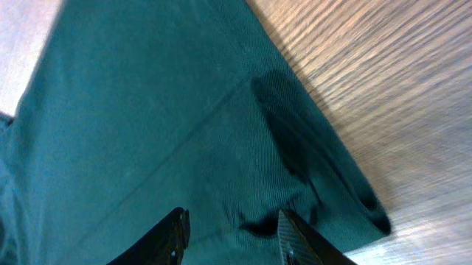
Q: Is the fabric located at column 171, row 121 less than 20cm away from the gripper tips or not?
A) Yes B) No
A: A)
